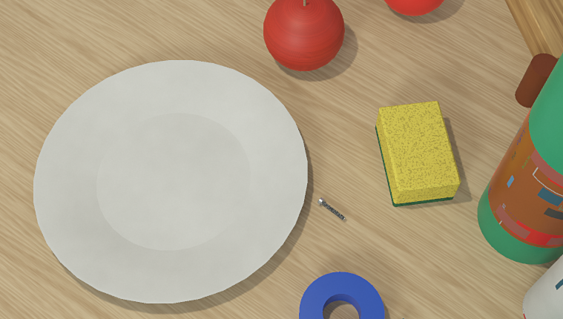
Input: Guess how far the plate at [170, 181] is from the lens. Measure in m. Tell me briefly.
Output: Roughly 0.655 m.
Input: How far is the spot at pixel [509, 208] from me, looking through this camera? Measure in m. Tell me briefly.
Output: Roughly 0.566 m.
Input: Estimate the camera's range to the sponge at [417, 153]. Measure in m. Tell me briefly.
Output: Close to 0.630 m.
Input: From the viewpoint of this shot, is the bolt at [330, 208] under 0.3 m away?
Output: nope
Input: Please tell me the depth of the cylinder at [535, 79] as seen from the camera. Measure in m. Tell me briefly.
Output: Approximately 0.657 m.
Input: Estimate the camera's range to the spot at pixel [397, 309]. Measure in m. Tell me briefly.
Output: Estimated at 0.600 m.
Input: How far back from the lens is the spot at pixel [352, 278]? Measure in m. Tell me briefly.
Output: Estimated at 0.593 m.
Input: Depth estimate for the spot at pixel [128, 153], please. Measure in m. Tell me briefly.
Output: Around 0.669 m.
